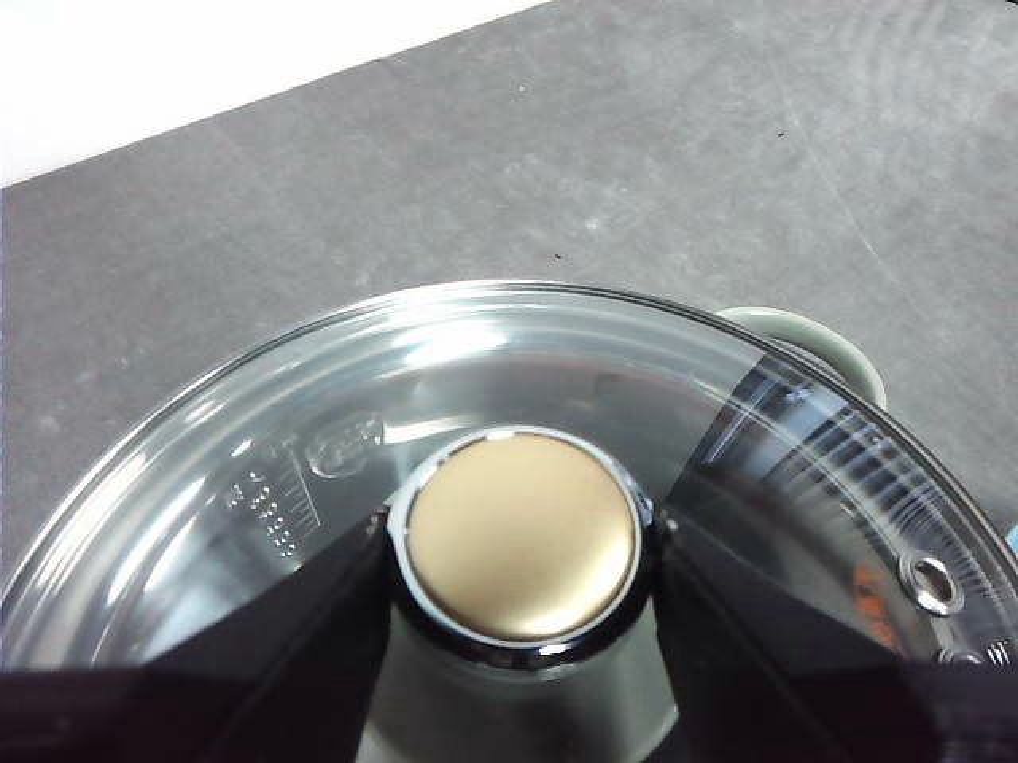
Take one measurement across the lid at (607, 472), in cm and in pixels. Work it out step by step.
True span ≈ 19.4 cm
Endpoints: (87, 476), (944, 471)
Apparent span = √((944 - 87)² + (476 - 471)²) = 857 px
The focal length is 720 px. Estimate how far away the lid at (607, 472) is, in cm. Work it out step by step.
Distance = focal length × true span / apparent span = 720 × 19.4 / 857 = 16.3 cm
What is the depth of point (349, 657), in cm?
10.0
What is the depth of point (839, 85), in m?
0.59
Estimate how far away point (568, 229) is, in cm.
47.2
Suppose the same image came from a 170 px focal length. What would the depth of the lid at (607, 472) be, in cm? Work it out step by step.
Distance = focal length × true span / apparent span = 170 × 19.4 / 857 = 3.8 cm
